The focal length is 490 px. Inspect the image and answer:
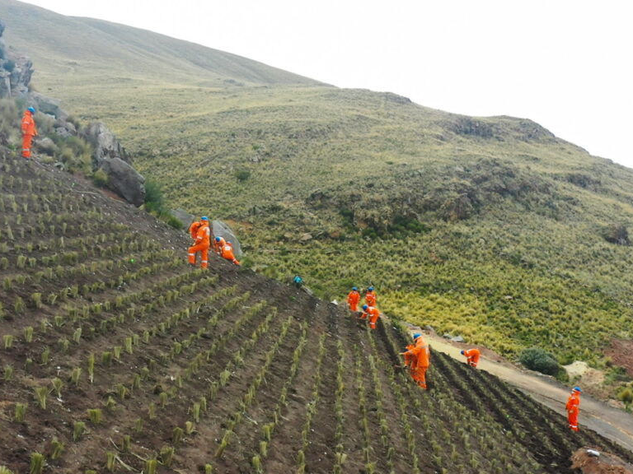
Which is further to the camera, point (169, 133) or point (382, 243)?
point (169, 133)

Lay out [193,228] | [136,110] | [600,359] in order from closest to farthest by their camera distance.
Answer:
[193,228] < [600,359] < [136,110]

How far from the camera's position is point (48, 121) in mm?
27346

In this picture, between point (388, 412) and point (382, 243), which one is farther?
point (382, 243)

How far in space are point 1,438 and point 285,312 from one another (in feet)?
36.0

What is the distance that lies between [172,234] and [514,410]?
14.0 meters

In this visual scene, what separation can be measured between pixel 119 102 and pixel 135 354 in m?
70.6

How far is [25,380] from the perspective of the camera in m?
6.38

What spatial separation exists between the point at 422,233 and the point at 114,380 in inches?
1494

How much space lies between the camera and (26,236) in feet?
39.6

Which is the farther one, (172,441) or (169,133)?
(169,133)

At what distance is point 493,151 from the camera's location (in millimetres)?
69977

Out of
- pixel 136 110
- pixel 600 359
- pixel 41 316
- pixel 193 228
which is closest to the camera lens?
pixel 41 316

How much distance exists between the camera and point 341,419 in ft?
29.8

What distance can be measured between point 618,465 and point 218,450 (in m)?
9.97

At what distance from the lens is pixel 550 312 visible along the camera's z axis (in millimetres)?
31653

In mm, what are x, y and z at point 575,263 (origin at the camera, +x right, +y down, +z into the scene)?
(21753, 2241, 41209)

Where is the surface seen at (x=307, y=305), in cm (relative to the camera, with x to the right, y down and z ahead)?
(-32, 255, 1822)

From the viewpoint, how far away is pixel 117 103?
70.3 meters

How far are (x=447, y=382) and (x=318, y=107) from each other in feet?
212

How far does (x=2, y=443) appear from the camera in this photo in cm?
501

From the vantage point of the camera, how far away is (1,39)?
125 feet

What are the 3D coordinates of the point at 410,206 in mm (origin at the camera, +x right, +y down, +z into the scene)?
(8795, -2811, 45814)
